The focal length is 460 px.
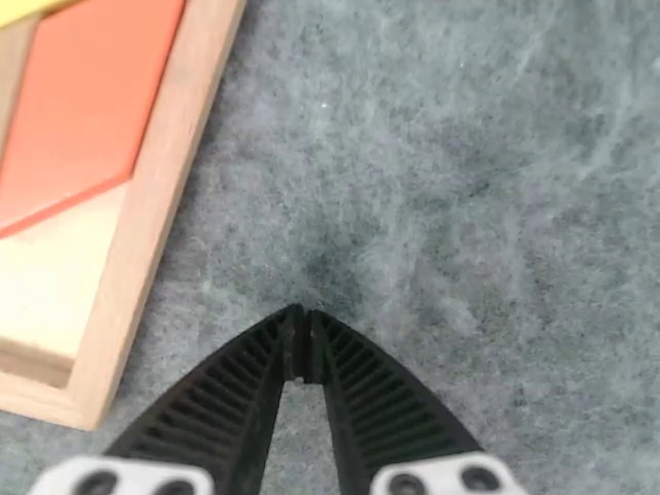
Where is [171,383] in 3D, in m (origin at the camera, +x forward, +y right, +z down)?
(0.124, -0.044, 0.036)

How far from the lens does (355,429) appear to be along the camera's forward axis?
3.35 inches

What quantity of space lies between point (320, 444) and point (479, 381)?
0.048m

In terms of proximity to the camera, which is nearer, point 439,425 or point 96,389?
point 439,425

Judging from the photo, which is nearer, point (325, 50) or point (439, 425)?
point (439, 425)

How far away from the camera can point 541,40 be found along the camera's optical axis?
11.4cm

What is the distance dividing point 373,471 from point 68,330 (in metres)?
0.087

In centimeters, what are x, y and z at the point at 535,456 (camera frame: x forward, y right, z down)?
(13.7, 5.7, 6.1)

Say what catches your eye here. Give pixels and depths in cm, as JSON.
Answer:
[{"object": "square wooden tray", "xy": [155, 222], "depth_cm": 10.9}, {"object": "grey carpet-like table covering", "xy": [463, 155], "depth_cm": 11.8}]

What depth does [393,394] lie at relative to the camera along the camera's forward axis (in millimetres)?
92

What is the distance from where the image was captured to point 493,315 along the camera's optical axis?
127mm

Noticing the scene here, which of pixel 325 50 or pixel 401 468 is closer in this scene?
pixel 401 468

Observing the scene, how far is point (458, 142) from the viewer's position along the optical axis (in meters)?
0.117

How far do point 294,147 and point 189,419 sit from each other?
6.6 centimetres

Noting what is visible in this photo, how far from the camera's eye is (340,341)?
4.35 inches

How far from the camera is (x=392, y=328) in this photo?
12.6cm

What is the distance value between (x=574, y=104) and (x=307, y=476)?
4.83 inches

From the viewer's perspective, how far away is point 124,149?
105 mm
